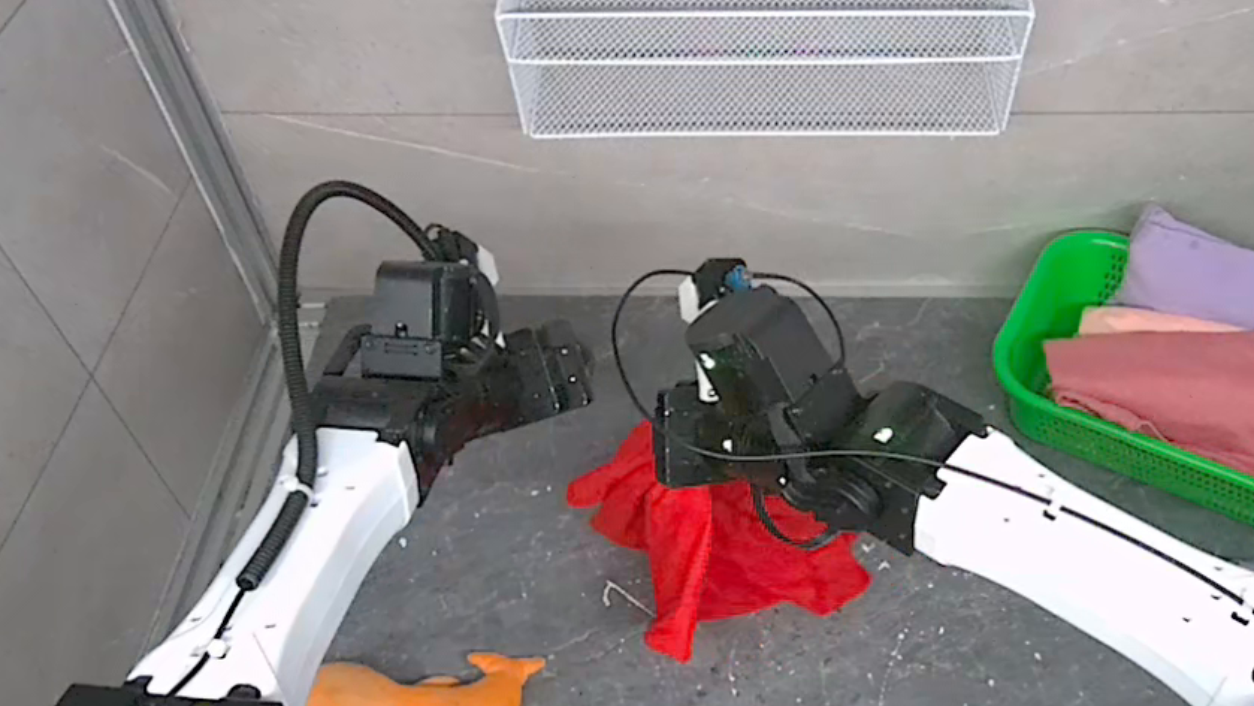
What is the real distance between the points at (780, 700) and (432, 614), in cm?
32.2
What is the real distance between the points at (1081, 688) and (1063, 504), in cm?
46.1
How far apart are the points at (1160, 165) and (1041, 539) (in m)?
0.74
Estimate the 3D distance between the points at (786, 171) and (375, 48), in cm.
41.8
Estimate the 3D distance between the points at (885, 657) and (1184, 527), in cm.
32.4
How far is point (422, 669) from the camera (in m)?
0.96
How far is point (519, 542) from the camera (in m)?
1.03
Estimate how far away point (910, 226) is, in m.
1.20
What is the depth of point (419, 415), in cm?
61.2
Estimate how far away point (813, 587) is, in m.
0.99
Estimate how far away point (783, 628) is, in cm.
97.3
